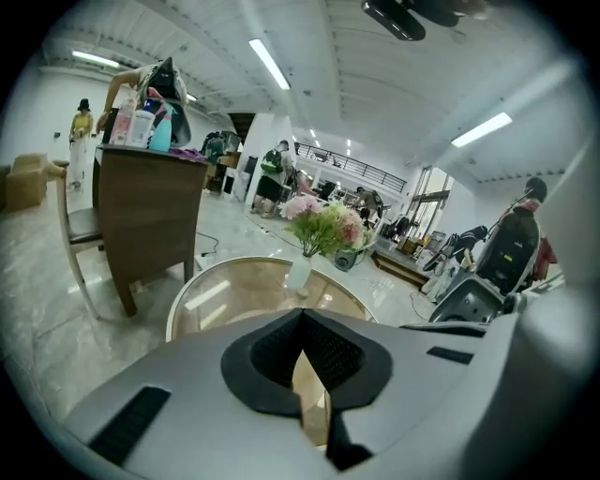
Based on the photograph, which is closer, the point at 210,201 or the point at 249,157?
the point at 210,201

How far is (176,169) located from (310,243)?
61.2 cm

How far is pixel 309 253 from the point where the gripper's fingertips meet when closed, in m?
0.310

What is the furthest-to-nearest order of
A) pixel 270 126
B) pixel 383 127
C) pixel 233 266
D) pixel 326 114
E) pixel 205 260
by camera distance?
pixel 270 126 > pixel 326 114 > pixel 383 127 > pixel 205 260 > pixel 233 266

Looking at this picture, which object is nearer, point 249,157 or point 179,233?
point 179,233

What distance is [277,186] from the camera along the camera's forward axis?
2663mm

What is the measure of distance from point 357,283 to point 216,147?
388.7cm

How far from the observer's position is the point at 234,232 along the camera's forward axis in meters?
1.730

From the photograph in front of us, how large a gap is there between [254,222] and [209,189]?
2.123 meters

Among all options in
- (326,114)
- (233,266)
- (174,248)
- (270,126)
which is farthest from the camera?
(270,126)

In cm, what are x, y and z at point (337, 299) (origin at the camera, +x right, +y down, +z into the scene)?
(15.4, 24.8, 54.8)

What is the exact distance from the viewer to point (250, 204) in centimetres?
342.1

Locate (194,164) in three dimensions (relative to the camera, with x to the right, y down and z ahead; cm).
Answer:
(-46.7, -33.4, 50.3)

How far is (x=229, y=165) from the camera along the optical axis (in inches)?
134.07

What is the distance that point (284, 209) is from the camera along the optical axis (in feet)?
1.211

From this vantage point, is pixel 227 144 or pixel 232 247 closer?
pixel 232 247

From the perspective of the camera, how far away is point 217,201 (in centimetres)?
278.4

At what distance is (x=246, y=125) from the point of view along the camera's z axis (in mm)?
3656

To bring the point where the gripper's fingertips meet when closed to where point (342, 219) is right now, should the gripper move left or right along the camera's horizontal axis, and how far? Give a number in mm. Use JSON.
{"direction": "right", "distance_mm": 95}

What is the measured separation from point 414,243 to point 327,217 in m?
5.030

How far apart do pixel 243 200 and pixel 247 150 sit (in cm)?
141.7

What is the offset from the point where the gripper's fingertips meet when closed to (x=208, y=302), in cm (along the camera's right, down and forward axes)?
(-25.3, 11.7, 21.6)

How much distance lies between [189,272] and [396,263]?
130.20 inches

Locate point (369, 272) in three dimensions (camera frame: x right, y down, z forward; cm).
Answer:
(115.8, 54.4, 216.6)

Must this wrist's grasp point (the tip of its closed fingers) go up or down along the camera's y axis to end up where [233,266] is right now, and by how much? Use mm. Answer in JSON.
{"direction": "down", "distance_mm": 42}

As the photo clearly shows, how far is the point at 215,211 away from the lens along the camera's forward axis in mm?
2161

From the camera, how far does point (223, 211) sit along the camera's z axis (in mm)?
2308
